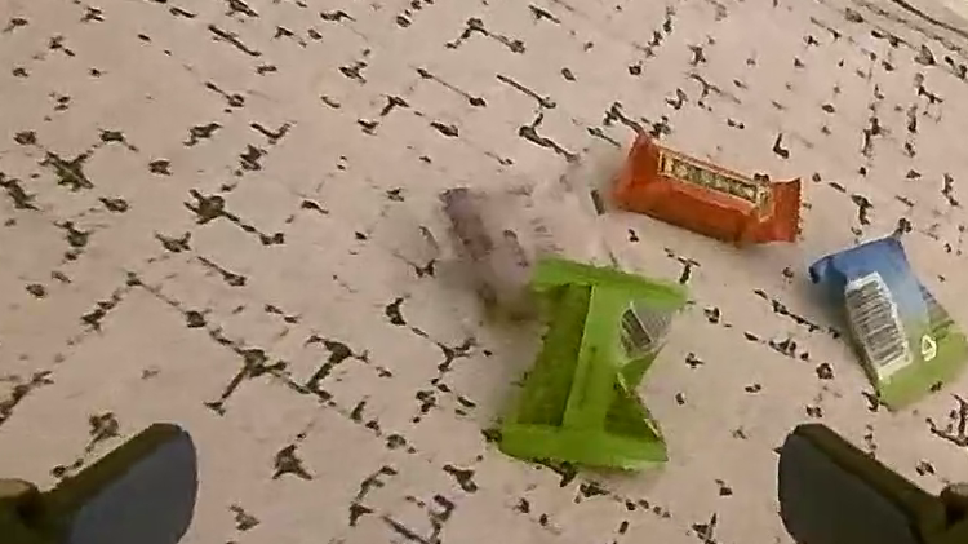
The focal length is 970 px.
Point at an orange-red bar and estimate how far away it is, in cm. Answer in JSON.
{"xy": [707, 191], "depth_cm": 32.9}
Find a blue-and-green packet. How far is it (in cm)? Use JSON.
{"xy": [888, 321], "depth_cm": 30.9}
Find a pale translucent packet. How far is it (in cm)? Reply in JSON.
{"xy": [504, 237], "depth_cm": 28.1}
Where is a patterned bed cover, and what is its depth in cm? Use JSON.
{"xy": [271, 17], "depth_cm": 34.3}
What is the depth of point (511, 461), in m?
0.252
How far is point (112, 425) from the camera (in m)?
0.226
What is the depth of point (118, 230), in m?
0.264
